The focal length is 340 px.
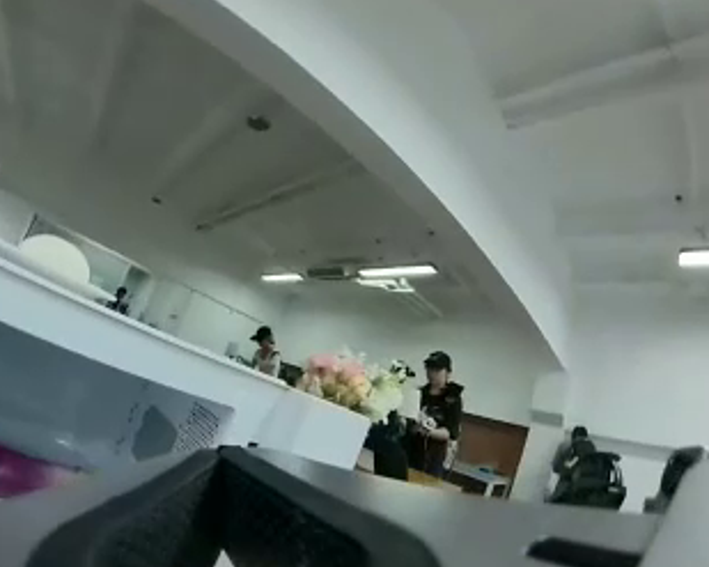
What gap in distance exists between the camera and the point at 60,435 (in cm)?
33.6

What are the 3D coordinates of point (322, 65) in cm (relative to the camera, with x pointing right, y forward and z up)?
(-7.8, 136.8, 92.7)

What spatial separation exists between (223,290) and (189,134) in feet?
8.74

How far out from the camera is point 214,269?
495.7 cm

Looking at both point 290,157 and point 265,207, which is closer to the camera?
point 290,157

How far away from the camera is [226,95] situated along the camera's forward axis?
254.9cm

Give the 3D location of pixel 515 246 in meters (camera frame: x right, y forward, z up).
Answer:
(1.255, 2.828, 0.270)

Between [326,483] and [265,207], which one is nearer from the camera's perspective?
[326,483]

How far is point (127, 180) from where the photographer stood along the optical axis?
3.88 meters

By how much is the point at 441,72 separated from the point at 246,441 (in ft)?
7.94

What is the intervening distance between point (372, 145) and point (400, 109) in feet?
1.00

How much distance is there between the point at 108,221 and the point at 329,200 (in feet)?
9.78

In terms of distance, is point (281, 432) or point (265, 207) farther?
point (265, 207)

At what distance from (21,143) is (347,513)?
5.27 meters

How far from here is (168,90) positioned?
8.279 feet

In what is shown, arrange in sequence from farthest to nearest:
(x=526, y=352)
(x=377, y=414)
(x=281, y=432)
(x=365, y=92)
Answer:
1. (x=526, y=352)
2. (x=365, y=92)
3. (x=377, y=414)
4. (x=281, y=432)

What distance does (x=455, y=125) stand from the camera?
2191 millimetres

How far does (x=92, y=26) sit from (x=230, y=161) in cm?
188.6

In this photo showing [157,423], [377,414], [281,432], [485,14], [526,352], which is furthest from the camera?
[526,352]

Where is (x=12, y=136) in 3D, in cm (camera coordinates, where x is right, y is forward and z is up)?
(-414.5, 271.7, 197.7)

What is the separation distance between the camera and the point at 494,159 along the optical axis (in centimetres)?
257.3

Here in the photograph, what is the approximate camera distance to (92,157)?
137.68 inches

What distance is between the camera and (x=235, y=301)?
5162mm
